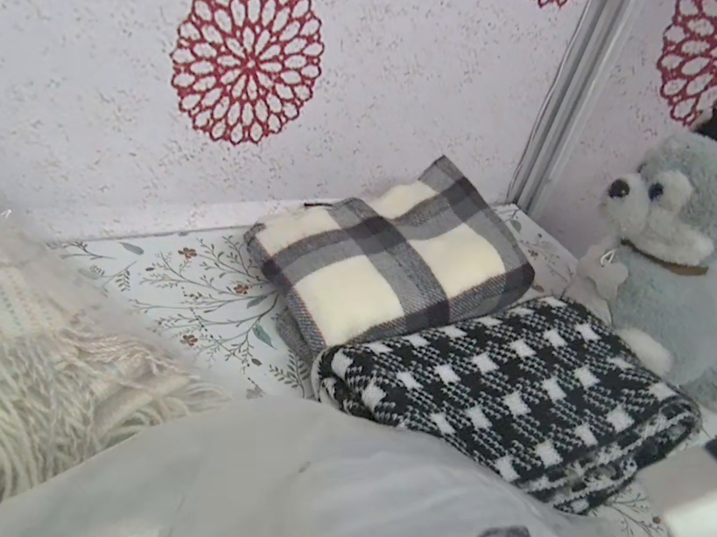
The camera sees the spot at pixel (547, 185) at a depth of 0.882 metres.
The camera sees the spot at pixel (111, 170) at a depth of 0.580 metres.
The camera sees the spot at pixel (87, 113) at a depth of 0.537 metres.
